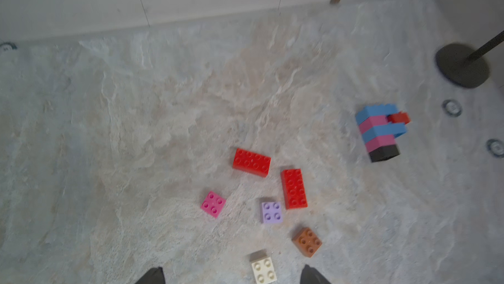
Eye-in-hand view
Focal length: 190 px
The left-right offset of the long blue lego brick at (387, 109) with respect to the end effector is thirty centimetres right.
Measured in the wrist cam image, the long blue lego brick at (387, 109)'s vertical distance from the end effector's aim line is two centimetres up.
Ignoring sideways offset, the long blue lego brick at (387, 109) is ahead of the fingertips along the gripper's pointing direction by thirty-one centimetres.
